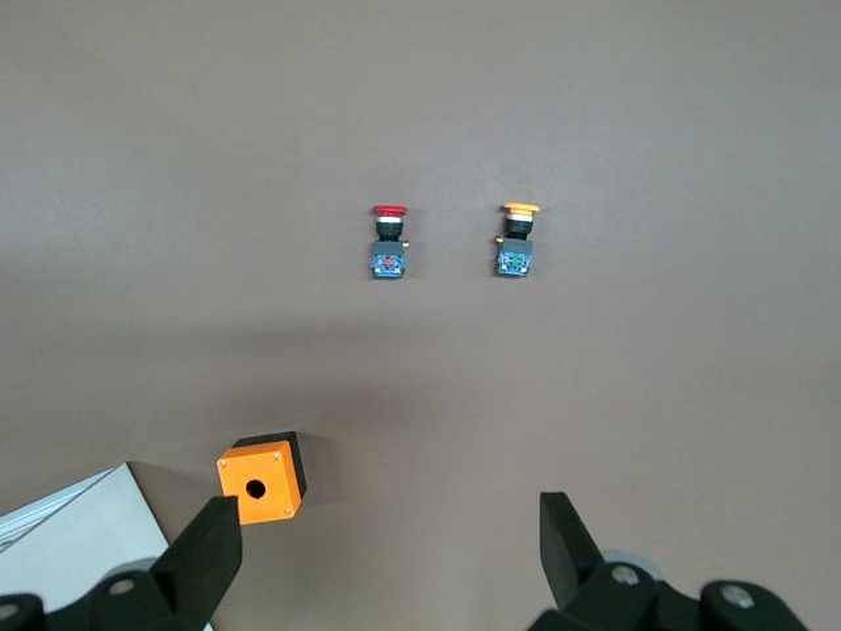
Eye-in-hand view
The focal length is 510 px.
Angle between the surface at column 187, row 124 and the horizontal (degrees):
0
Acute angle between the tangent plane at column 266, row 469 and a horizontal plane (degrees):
1
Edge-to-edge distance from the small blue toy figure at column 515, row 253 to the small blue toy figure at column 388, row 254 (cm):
9.5
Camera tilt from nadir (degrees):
8
